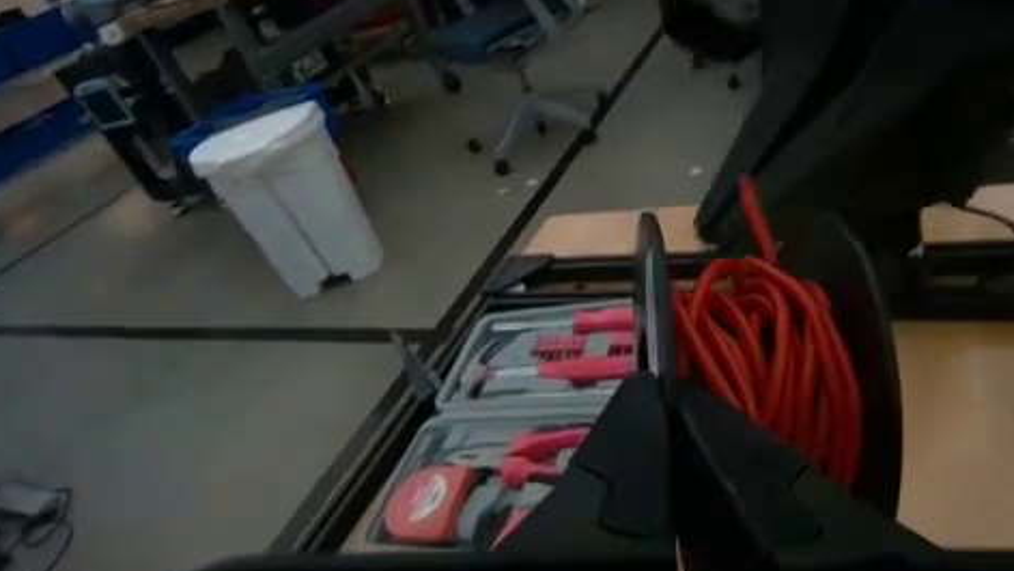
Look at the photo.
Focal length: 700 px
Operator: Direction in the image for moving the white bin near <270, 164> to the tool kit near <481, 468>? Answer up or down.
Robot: down
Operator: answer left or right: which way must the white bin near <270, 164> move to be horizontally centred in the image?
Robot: right
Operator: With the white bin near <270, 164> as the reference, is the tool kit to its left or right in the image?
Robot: right
